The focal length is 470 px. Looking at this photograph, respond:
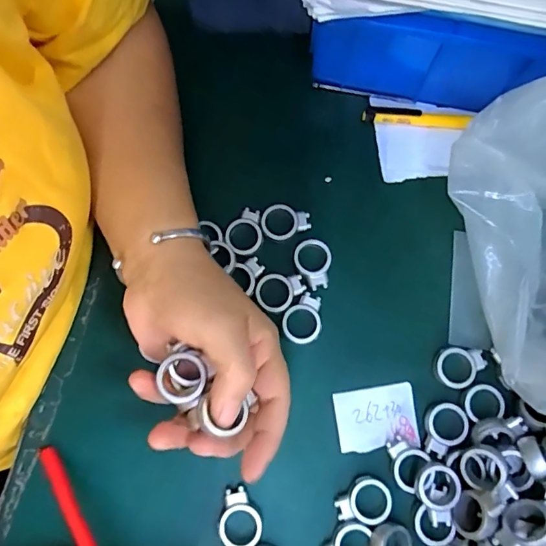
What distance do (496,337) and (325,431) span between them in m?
0.120

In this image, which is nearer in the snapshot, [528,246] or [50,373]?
[528,246]

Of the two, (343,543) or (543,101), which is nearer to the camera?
(543,101)

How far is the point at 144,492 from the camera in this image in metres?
0.299

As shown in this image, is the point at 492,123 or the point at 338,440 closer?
the point at 492,123

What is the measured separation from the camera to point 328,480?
0.297 meters

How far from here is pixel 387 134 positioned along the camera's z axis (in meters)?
0.350

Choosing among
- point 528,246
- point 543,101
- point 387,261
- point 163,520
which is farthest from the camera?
point 387,261

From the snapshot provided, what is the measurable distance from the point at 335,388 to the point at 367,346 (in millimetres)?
36

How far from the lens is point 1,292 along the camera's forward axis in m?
0.230

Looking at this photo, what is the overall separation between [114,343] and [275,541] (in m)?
0.162

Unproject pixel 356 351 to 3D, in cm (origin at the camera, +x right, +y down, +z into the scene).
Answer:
(5.7, 5.3, 31.7)

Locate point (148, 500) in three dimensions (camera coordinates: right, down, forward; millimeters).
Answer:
(-79, 144, 298)

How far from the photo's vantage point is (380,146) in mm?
348

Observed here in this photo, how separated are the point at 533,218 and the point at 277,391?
17.1cm

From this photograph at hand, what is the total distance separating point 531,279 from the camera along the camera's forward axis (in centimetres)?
27.3

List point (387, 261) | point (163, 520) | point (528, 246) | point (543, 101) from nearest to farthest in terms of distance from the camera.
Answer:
point (543, 101) < point (528, 246) < point (163, 520) < point (387, 261)

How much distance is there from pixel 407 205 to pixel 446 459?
0.174 m

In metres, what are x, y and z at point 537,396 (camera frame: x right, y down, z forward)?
(0.145, 0.068, 0.258)

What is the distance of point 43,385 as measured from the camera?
1.001ft

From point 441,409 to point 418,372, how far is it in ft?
0.088

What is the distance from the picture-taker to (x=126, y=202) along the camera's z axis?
0.265m

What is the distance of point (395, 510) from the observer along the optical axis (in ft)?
0.958
